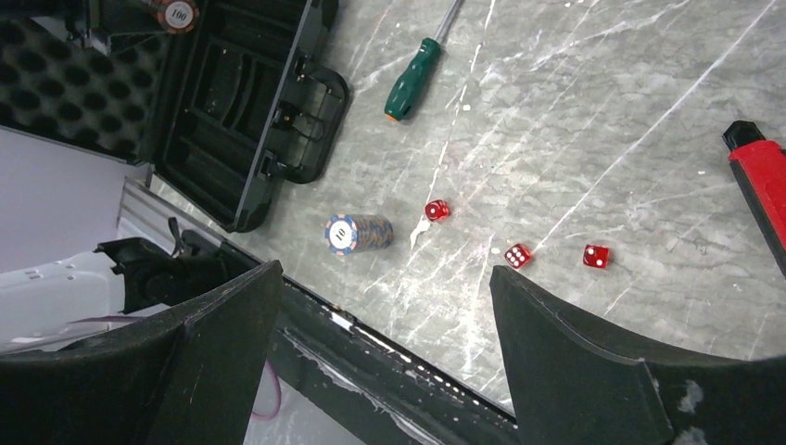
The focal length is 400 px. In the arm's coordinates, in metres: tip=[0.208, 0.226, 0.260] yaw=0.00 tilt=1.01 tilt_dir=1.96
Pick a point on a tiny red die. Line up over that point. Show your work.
Tiny red die: at (437, 210)
Spot straight below the gripper: (539, 247)
Offset right in the picture ≈ -0.093 m
Offset up in the picture ≈ 0.036 m
Picture right, in the arm's axes = (cos(yaw), sin(yaw)) = (cos(0.00), sin(0.00)) = (1.000, 0.000)
Picture up, in the arm's axes = (-sin(yaw), cos(yaw)) = (0.000, 1.000)
Move = offset right × picture right + offset up × picture up = -0.093 × (1.000, 0.000) + 0.036 × (0.000, 1.000) = (-0.093, 0.036) m
Goal = tip + move = (0.208, 0.226) + (-0.093, 0.036) = (0.115, 0.262) m
Distance to move = √((-0.093)² + 0.036²) = 0.100 m
Already lined up (within 0.02 m)? 0.100 ≥ 0.02, so no
